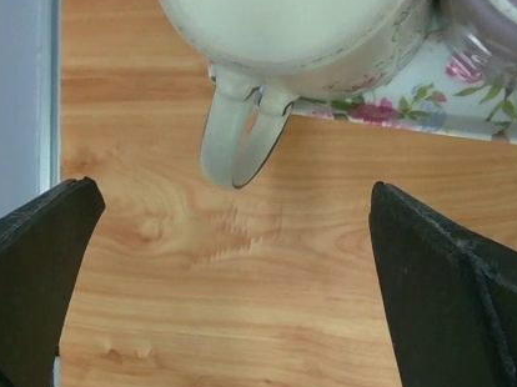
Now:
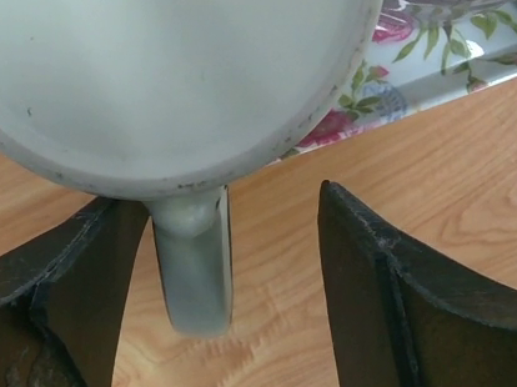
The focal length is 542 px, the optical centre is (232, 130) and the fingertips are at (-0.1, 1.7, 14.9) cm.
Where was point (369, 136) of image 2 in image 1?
[403, 135]
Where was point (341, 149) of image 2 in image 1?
[382, 138]
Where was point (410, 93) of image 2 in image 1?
[451, 120]
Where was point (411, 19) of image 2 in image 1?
[481, 70]
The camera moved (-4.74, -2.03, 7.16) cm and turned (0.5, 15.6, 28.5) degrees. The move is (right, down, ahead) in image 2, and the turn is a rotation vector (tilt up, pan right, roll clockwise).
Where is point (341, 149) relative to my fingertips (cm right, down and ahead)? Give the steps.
Match in image 1: (382, 138)
Lens distortion: small
Corrected for the turn = (382, 138) rotated by (-0.5, -15.6, -28.5) degrees = (224, 108)
Shift in x = 224 − 341 = -117 px
Pixels from centre = 224 − 232 = -8 px
Depth = (focal length × move right − pixels from centre × move ahead) / shift = (542 × (-4.74) − (-8) × 7.16) / (-117) = (-2569.08 − (-57.28)) / (-117) = -2511.8 / (-117) = 21.5 cm
Right of the camera = (x − centre x) × depth / focal length = (341 − 232) × 21.5 / 542 = 4.3 cm
Down from the camera = (y − centre y) × depth / focal length = (149 − 130) × 21.5 / 542 = 0.8 cm
From the fingertips = (right, down, depth) − fingertips = (4.3, 0.8, 21.5) − (-0.1, 1.7, 14.9) = (4.4, -0.9, 6.6) cm
Would the fingertips close on that exact spot? no
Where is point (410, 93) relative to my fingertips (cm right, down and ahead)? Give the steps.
Match in image 1: (451, 120)
Lens distortion: small
Corrected for the turn = (451, 120) rotated by (-0.5, -15.6, -28.5) degrees = (271, 63)
Shift in x = 271 − 410 = -139 px
Pixels from centre = 271 − 232 = 39 px
Depth = (focal length × move right − pixels from centre × move ahead) / shift = (542 × (-4.74) − 39 × 7.16) / (-139) = (-2569.08 − 279.24) / (-139) = -2848.32 / (-139) = 20.5 cm
Right of the camera = (x − centre x) × depth / focal length = (410 − 232) × 20.5 / 542 = 6.7 cm
Down from the camera = (y − centre y) × depth / focal length = (93 − 130) × 20.5 / 542 = -1.4 cm
From the fingertips = (right, down, depth) − fingertips = (6.7, -1.4, 20.5) − (-0.1, 1.7, 14.9) = (6.8, -3.1, 5.6) cm
Would the fingertips close on that exact spot? no
